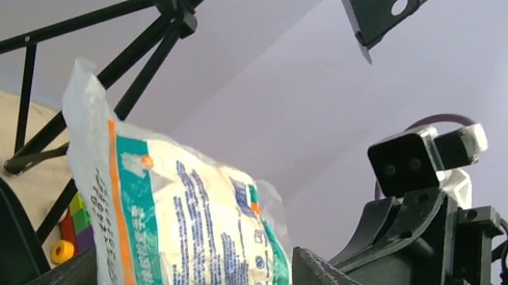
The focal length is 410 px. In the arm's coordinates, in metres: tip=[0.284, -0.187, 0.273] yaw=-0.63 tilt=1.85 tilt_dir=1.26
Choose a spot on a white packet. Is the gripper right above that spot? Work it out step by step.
White packet: at (193, 252)
Where the gripper would land: (197, 258)
Offset right in the picture ≈ -0.005 m
Offset up in the picture ≈ -0.004 m
Picture right, in the arm's axes = (cos(yaw), sin(yaw)) = (cos(-0.63), sin(-0.63)) = (0.808, -0.589)
Picture up, in the arm's axes = (-sin(yaw), cos(yaw)) = (0.589, 0.808)
Move = offset right × picture right + offset up × picture up = -0.005 × (0.808, -0.589) + (-0.004) × (0.589, 0.808) = (-0.006, 0.000) m
Goal = tip + move = (0.284, -0.187) + (-0.006, 0.000) = (0.278, -0.187) m
Distance to move = √((-0.006)² + 0.000²) = 0.006 m
Lined up (within 0.02 m)? 0.006 < 0.02, so yes
